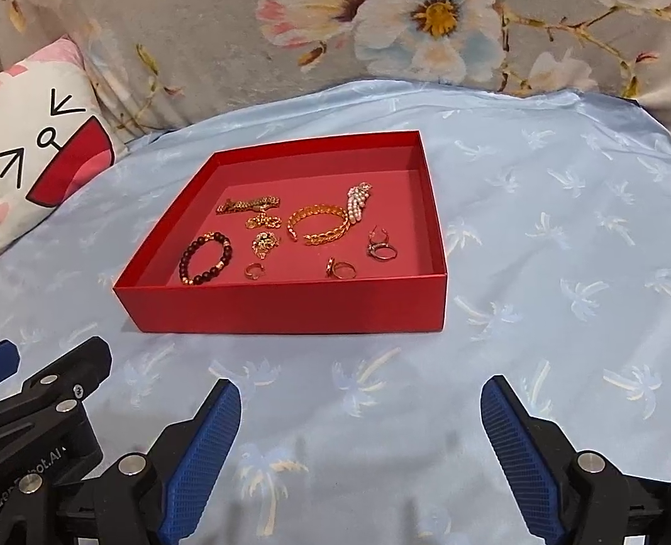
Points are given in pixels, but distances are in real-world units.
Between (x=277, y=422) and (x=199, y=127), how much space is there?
0.562m

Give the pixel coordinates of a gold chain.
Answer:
[249, 205]

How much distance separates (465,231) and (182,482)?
312mm

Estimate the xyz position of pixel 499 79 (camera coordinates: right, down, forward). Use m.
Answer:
(0.254, -0.310, 0.526)

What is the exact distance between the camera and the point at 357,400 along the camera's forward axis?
22.5cm

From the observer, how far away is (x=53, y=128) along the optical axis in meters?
0.501

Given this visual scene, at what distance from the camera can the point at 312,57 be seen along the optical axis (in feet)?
1.793

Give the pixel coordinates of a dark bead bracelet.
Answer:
(205,257)

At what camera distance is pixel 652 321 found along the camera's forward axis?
22.4 cm

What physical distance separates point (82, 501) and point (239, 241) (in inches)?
12.74

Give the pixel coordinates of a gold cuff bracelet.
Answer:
[319, 224]

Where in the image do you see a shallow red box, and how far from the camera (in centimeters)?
[282, 313], 25.7 centimeters

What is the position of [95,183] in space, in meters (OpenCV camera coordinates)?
(-0.405, -0.152, 0.555)

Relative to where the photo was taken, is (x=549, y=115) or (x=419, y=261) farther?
(x=549, y=115)

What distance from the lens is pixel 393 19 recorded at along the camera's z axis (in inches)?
18.80

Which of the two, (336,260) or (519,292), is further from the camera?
(336,260)

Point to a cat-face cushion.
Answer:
(16, 158)

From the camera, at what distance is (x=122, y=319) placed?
31.1 cm

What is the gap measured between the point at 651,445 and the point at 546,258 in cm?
17.8

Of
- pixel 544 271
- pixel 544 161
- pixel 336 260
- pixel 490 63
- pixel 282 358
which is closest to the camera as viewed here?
pixel 282 358

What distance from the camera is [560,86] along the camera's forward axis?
49.7 cm

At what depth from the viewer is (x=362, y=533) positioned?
163mm
